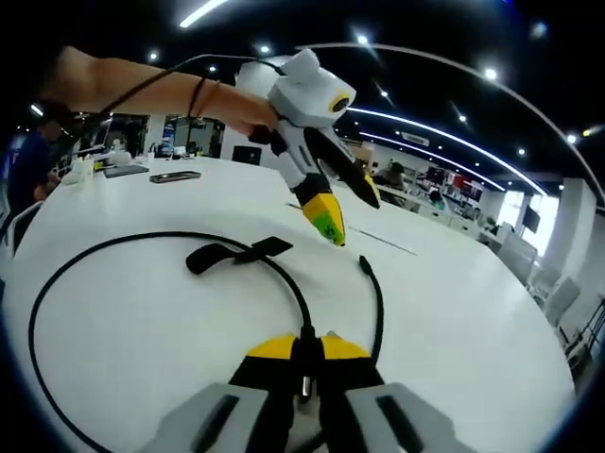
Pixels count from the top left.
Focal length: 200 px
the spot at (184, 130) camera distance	466 cm
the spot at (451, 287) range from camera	24 cm
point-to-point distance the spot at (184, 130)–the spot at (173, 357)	679 cm
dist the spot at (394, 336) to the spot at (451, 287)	18 cm
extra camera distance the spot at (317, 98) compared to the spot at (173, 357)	7 cm
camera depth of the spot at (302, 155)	18 cm
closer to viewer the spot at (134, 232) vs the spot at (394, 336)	the spot at (394, 336)
